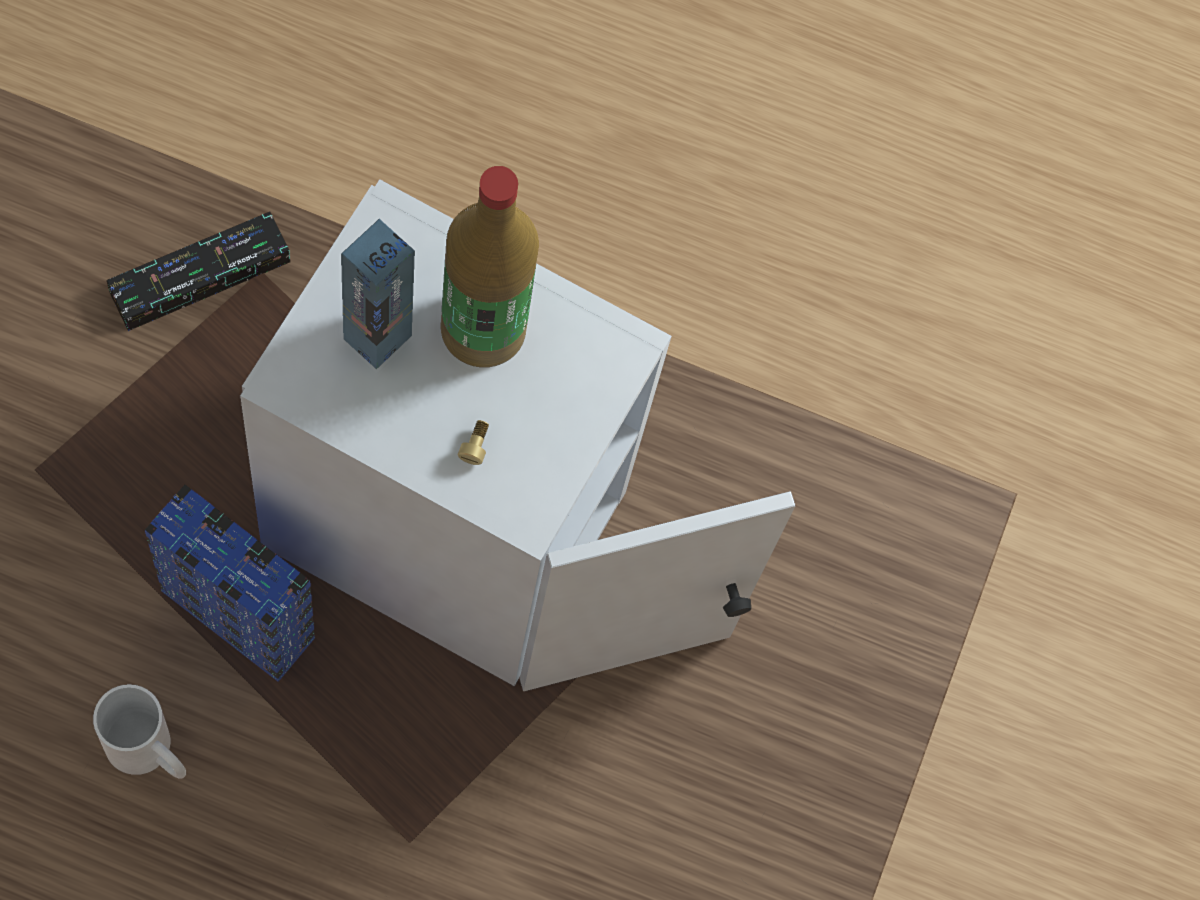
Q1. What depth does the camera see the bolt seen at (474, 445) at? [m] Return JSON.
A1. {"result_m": 2.24}

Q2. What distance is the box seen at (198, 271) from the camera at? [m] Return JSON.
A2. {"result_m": 2.74}

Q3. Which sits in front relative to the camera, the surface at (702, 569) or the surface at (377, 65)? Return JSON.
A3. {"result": "surface at (702, 569)"}

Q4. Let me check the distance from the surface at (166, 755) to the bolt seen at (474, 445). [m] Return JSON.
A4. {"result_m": 0.51}

